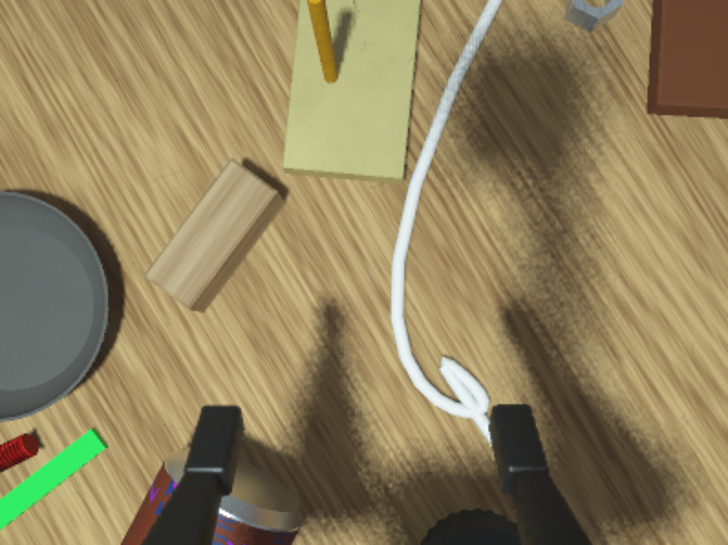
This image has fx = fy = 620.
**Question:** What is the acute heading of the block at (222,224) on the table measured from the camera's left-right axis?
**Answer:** 53 degrees.

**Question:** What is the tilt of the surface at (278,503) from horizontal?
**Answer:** 89 degrees.

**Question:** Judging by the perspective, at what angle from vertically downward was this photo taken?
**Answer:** 8 degrees.

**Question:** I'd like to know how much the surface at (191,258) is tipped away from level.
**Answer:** 0 degrees.

